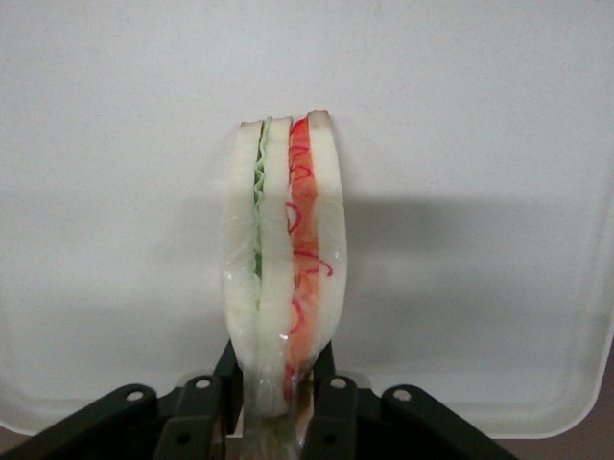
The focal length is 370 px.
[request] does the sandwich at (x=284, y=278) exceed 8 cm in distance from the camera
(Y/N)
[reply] Y
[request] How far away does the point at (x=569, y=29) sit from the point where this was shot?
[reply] 18 cm
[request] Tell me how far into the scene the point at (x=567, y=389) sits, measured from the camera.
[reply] 24 cm
